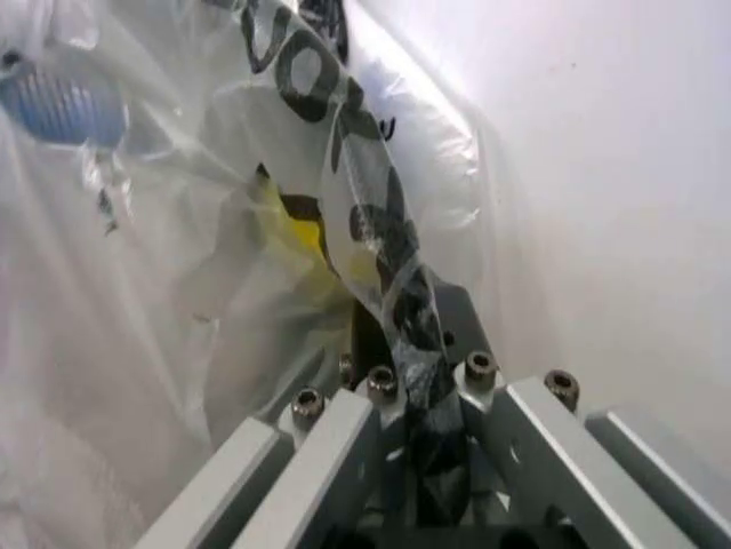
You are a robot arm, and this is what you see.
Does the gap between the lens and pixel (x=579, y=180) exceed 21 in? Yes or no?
no
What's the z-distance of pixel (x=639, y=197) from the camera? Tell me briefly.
From the lens, pixel (x=639, y=197) is about 13.1 in away.
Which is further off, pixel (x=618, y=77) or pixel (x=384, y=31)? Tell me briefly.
Comparing pixel (x=618, y=77) with pixel (x=384, y=31), the object at greater depth is pixel (x=384, y=31).
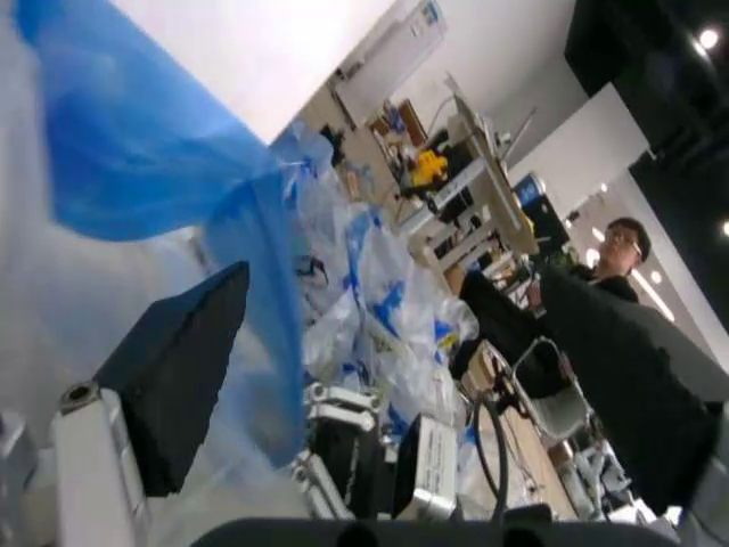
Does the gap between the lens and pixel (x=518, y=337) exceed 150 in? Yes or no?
no
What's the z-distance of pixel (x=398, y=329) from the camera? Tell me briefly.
From the lens, pixel (x=398, y=329) is about 38.0 in away.
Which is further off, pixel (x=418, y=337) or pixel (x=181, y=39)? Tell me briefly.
Comparing pixel (x=418, y=337) with pixel (x=181, y=39), the object at greater depth is pixel (x=418, y=337).
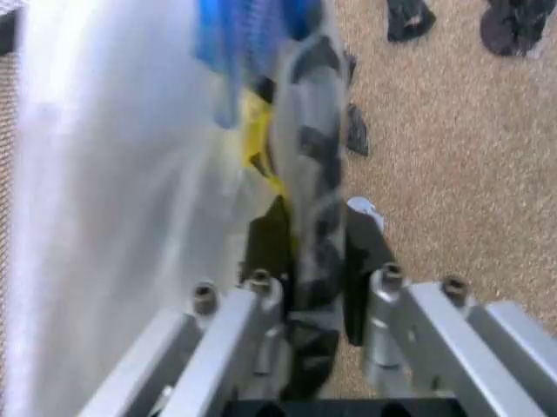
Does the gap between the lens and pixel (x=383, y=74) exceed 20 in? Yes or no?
no
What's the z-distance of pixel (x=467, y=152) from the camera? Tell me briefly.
From the lens, pixel (x=467, y=152) is about 11.2 in away.
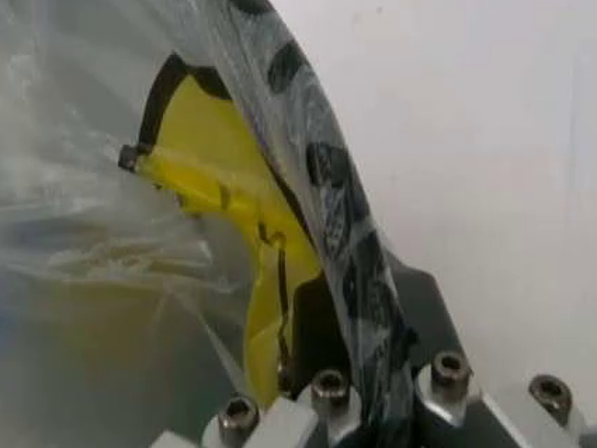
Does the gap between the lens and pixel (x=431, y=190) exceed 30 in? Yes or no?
no
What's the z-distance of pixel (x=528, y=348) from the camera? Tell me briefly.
From the lens, pixel (x=528, y=348) is about 15.9 in away.
